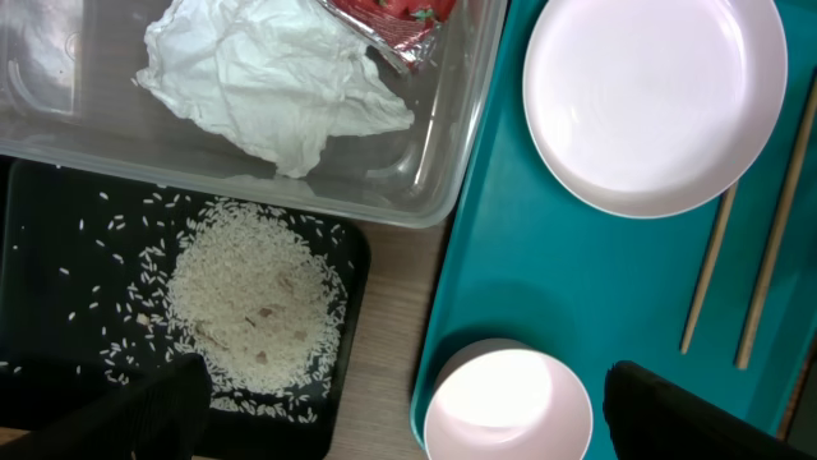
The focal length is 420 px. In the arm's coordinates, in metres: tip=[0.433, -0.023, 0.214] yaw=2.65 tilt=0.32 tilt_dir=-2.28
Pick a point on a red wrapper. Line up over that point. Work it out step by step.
Red wrapper: pixel (398, 23)
Where the gripper would land: (387, 235)
Error right in the picture ≈ 0.006 m
Error up in the picture ≈ 0.138 m
Picture right, in the arm's axes = (cos(yaw), sin(yaw)) = (cos(2.65), sin(2.65)) = (-0.882, 0.472)
Picture up, in the arm's axes = (-sin(yaw), cos(yaw)) = (-0.472, -0.882)
Move = error right × picture right + error up × picture up = 0.006 × (-0.882, 0.472) + 0.138 × (-0.472, -0.882) = (-0.070, -0.119) m
New position = tip + move = (0.433, -0.023) + (-0.070, -0.119) = (0.363, -0.142) m
Distance to move = √((-0.070)² + (-0.119)²) = 0.138 m
Lined up to begin with (within 0.02 m)? 0.138 ≥ 0.02, so no
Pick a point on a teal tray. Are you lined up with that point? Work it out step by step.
Teal tray: pixel (568, 279)
Where the gripper would land: (387, 235)
Error right in the picture ≈ 0.142 m
Error up in the picture ≈ -0.034 m
Picture right, in the arm's axes = (cos(yaw), sin(yaw)) = (cos(2.65), sin(2.65)) = (-0.882, 0.472)
Picture up, in the arm's axes = (-sin(yaw), cos(yaw)) = (-0.472, -0.882)
Move = error right × picture right + error up × picture up = 0.142 × (-0.882, 0.472) + (-0.034) × (-0.472, -0.882) = (-0.109, 0.097) m
New position = tip + move = (0.433, -0.023) + (-0.109, 0.097) = (0.324, 0.074) m
Distance to move = √((-0.109)² + 0.097²) = 0.146 m
Lined up (within 0.02 m)? 0.146 ≥ 0.02, so no
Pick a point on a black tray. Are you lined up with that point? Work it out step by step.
Black tray: pixel (49, 345)
Where the gripper would land: (387, 235)
Error right in the picture ≈ -0.254 m
Error up in the picture ≈ -0.084 m
Picture right, in the arm's axes = (cos(yaw), sin(yaw)) = (cos(2.65), sin(2.65)) = (-0.882, 0.472)
Picture up, in the arm's axes = (-sin(yaw), cos(yaw)) = (-0.472, -0.882)
Move = error right × picture right + error up × picture up = -0.254 × (-0.882, 0.472) + (-0.084) × (-0.472, -0.882) = (0.264, -0.046) m
New position = tip + move = (0.433, -0.023) + (0.264, -0.046) = (0.697, -0.069) m
Distance to move = √(0.264² + (-0.046)²) = 0.268 m
Lined up (within 0.02 m)? 0.268 ≥ 0.02, so no
